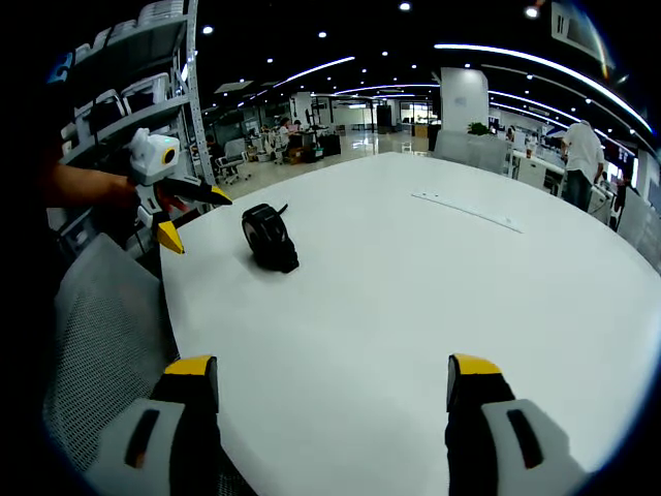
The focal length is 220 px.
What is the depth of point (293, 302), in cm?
26.3
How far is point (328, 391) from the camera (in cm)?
16.8
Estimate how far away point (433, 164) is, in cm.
82.0
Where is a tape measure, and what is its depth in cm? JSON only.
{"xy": [264, 229], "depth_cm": 29.5}
